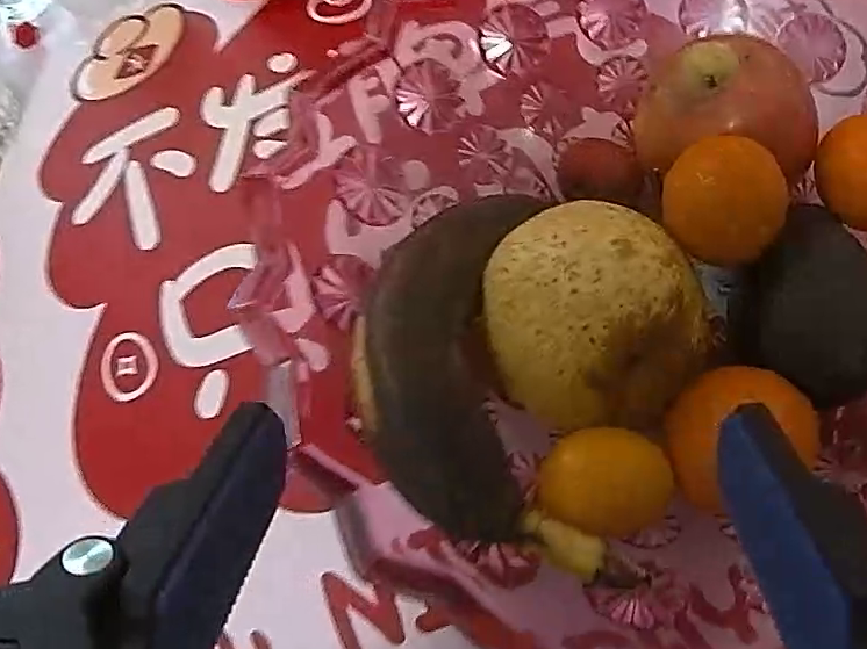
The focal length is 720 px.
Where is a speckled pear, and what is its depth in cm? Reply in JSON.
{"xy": [590, 327], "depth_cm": 18.3}
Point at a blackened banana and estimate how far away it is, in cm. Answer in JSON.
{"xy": [434, 374], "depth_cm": 18.3}
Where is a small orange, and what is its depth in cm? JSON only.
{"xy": [604, 481], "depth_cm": 17.8}
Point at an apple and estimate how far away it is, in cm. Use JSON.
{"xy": [724, 101], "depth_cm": 22.7}
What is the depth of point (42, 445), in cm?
24.3
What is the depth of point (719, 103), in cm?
22.8
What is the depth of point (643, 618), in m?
0.16
